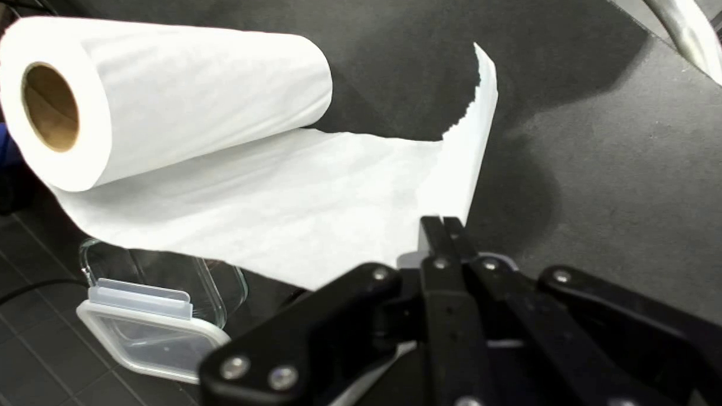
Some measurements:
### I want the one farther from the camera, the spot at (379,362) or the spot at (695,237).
the spot at (695,237)

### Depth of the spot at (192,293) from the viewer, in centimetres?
43.8 cm

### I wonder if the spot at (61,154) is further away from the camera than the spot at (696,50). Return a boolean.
false

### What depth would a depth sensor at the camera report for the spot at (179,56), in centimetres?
19.5 cm

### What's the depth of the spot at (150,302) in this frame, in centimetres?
41.6 cm

